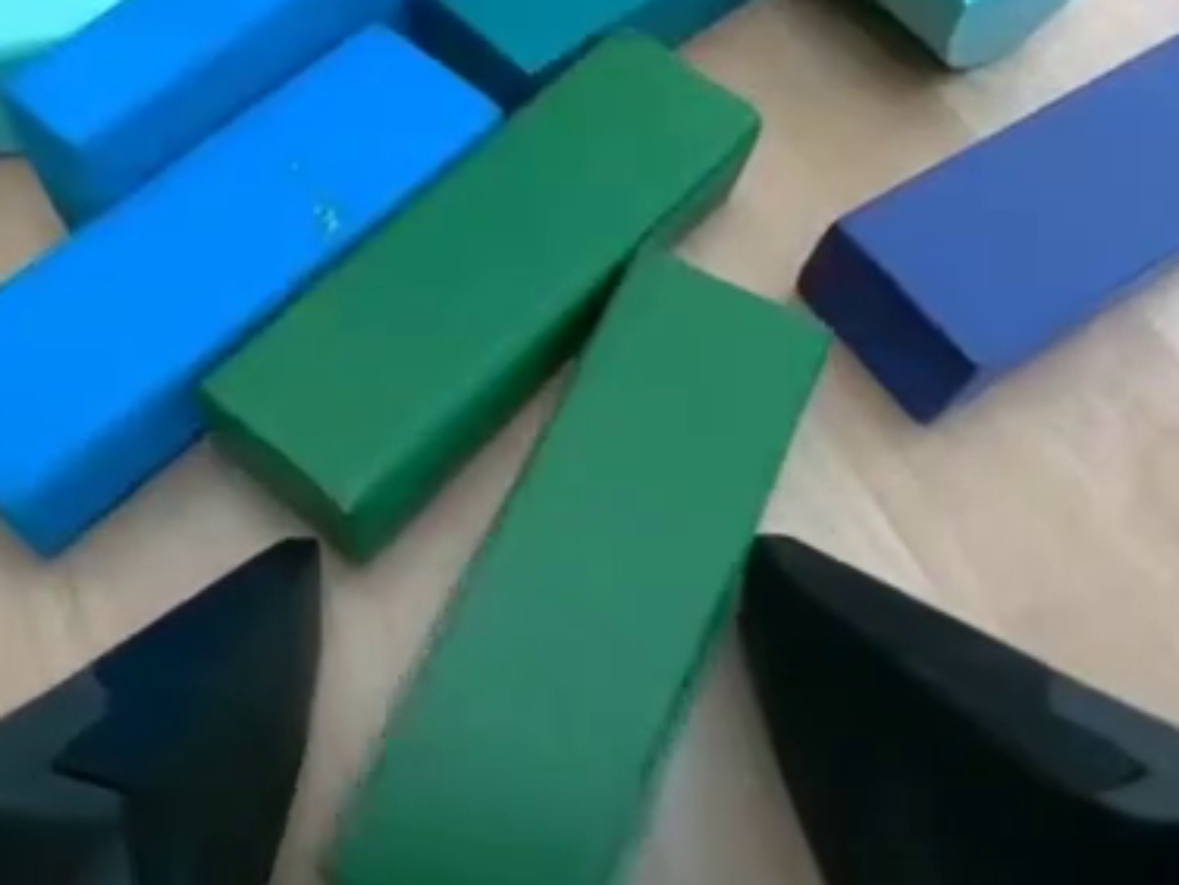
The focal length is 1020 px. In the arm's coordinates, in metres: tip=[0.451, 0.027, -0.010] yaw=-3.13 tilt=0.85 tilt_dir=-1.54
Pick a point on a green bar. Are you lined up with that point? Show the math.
Green bar: at (594, 588)
Going straight down, the gripper lands at: (542, 579)
Gap right in the image ~ 0.004 m
Gap up in the image ~ -0.006 m
Image right, in the arm's axes = (cos(yaw), sin(yaw)) = (cos(-3.13), sin(-3.13)) = (-1.000, -0.012)
Image up, in the arm's axes = (-sin(yaw), cos(yaw)) = (0.012, -1.000)
Move = gap right * image right + gap up * image up = 0.004 * (-1.000, -0.012) + (-0.006) * (0.012, -1.000) = (-0.004, 0.006) m
Goal = tip + move = (0.451, 0.027) + (-0.004, 0.006) = (0.447, 0.033) m
Distance to move = sqrt((-0.004)**2 + 0.006**2) = 0.007 m
Lined up (within 0.02 m)? 0.007 < 0.02, so yes
